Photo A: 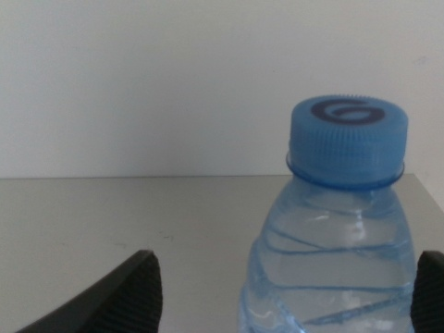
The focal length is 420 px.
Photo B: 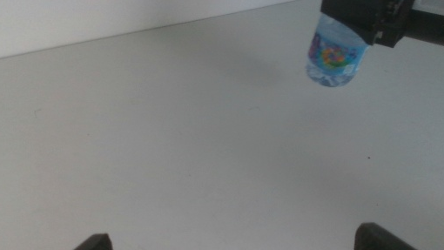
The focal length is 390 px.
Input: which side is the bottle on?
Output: right
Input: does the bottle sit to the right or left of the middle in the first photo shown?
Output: right
